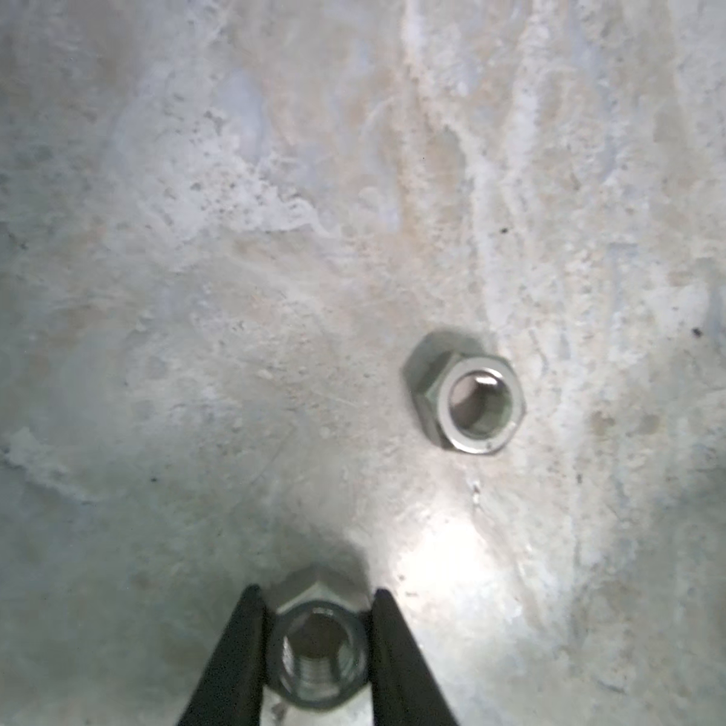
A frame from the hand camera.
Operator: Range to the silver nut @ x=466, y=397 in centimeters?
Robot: about 10 centimeters
